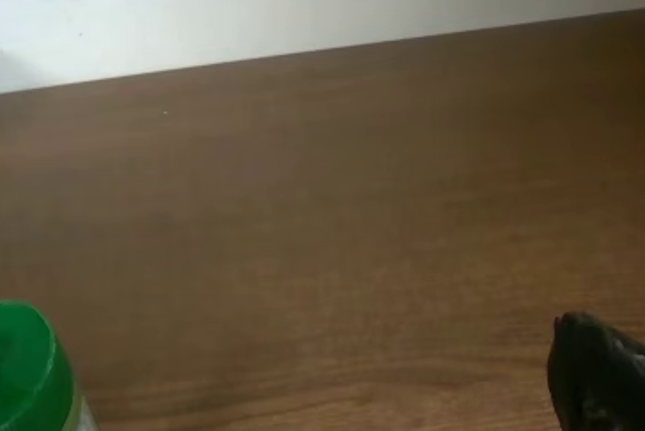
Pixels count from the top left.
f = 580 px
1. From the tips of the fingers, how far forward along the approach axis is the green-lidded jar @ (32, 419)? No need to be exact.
5cm
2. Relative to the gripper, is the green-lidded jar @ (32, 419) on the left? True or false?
true
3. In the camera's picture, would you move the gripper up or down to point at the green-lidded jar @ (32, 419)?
down
